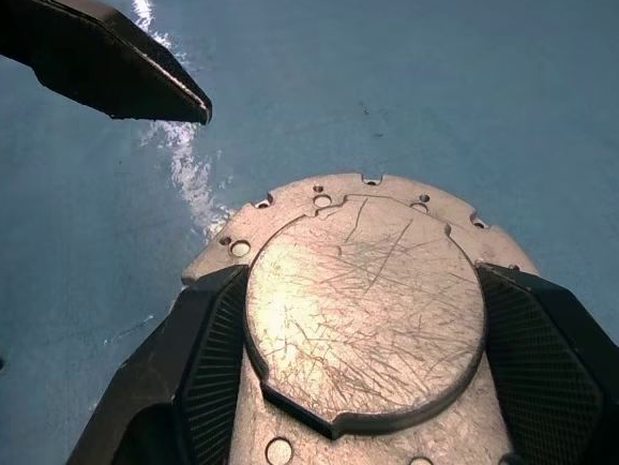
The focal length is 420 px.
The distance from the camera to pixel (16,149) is 192 millimetres.
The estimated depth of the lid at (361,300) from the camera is 95 millimetres.
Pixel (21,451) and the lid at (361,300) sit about 105 millimetres from each other.
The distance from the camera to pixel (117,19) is 96 millimetres.
